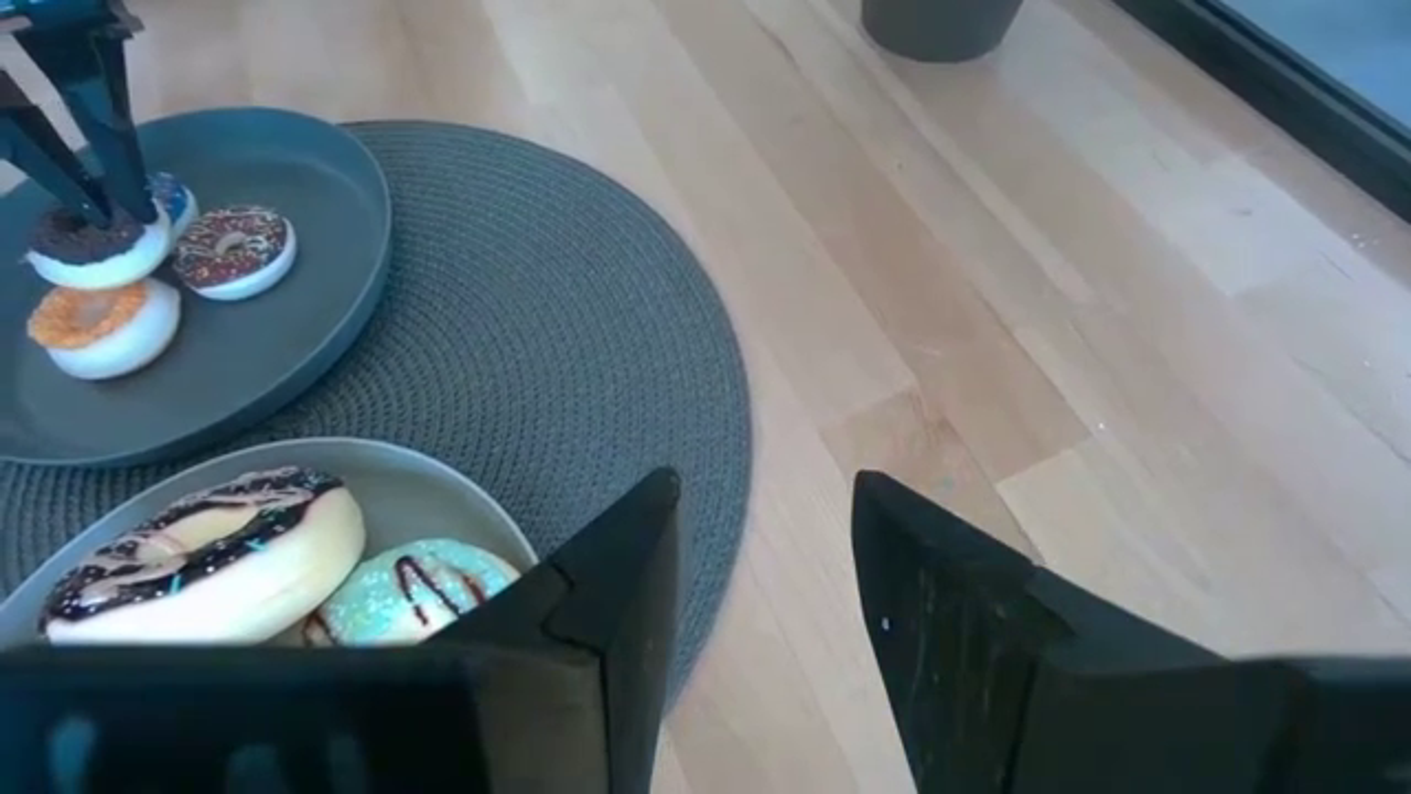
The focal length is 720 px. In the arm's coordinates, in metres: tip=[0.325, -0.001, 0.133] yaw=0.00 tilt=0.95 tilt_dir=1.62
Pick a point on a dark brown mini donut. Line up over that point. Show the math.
Dark brown mini donut: at (71, 241)
Where the gripper would land: (773, 706)
Offset right in the image ≈ -0.268 m
Offset up in the image ≈ 0.160 m
Image right, in the arm's axes = (cos(yaw), sin(yaw)) = (cos(0.00), sin(0.00)) = (1.000, 0.000)
Image up, in the arm's axes = (-sin(yaw), cos(yaw)) = (0.000, 1.000)
Move = offset right × image right + offset up × image up = -0.268 × (1.000, 0.000) + 0.160 × (0.000, 1.000) = (-0.268, 0.160) m
New position = tip + move = (0.325, -0.001) + (-0.268, 0.160) = (0.057, 0.159) m
Length of the move = √((-0.268)² + 0.160²) = 0.312 m
Lined up before moving (within 0.02 m)? 0.312 ≥ 0.02, so no
